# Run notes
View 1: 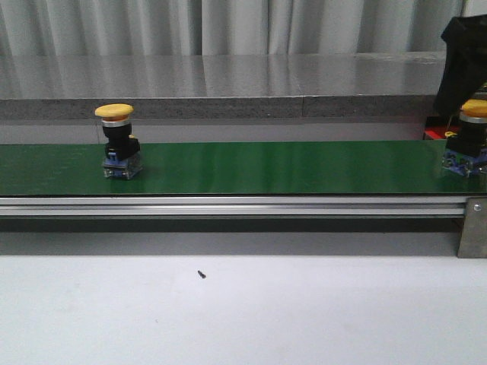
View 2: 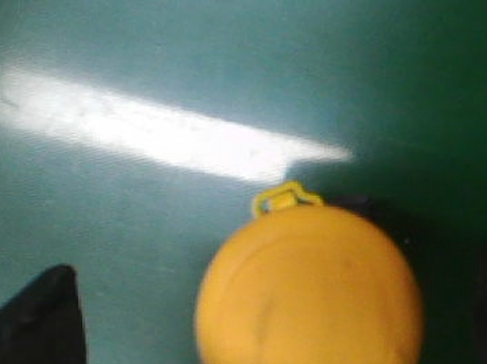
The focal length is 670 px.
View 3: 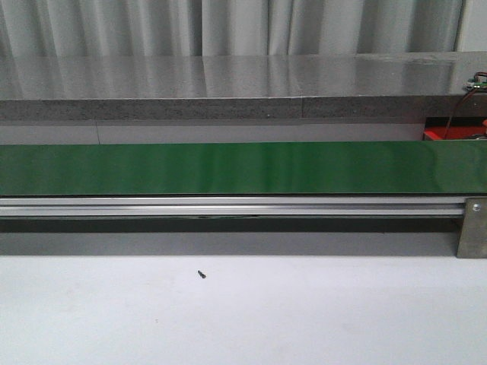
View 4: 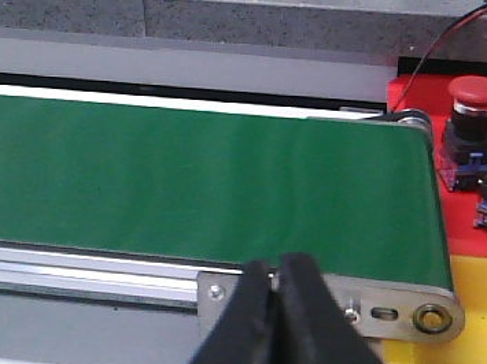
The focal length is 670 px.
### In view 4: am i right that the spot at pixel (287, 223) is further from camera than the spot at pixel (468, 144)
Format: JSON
{"value": false}

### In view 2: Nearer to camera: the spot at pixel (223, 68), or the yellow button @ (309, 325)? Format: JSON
{"value": "yellow button @ (309, 325)"}

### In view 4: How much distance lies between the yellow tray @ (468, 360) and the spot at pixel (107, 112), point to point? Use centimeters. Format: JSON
{"value_cm": 25.2}

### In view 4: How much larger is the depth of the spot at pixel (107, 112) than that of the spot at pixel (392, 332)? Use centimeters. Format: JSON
{"value_cm": 13.1}

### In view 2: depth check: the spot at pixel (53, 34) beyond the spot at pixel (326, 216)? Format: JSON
{"value": true}

